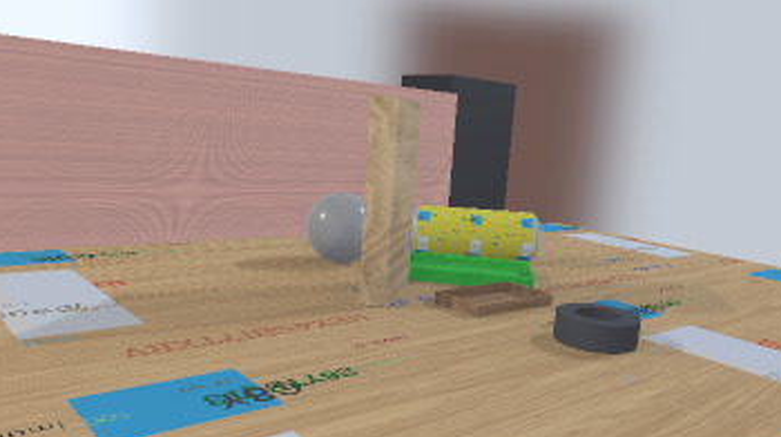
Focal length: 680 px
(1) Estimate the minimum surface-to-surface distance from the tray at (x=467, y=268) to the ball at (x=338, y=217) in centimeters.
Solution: 3.3
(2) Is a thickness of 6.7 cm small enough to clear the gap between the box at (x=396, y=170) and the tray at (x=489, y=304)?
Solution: no
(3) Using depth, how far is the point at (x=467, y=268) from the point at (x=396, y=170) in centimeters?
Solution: 19.2
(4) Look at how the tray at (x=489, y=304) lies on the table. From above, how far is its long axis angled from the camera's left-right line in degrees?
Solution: 37
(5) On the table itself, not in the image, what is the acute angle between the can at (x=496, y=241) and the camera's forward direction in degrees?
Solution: 89
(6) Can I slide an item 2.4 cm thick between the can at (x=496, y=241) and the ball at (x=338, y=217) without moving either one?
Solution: yes
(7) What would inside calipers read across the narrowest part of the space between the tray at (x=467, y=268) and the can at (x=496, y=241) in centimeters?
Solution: 2.4
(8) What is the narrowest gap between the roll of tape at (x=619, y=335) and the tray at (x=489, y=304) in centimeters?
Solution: 4.9
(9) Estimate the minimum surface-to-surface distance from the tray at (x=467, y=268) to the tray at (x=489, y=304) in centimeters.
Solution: 1.0
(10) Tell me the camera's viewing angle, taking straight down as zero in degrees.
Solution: 82
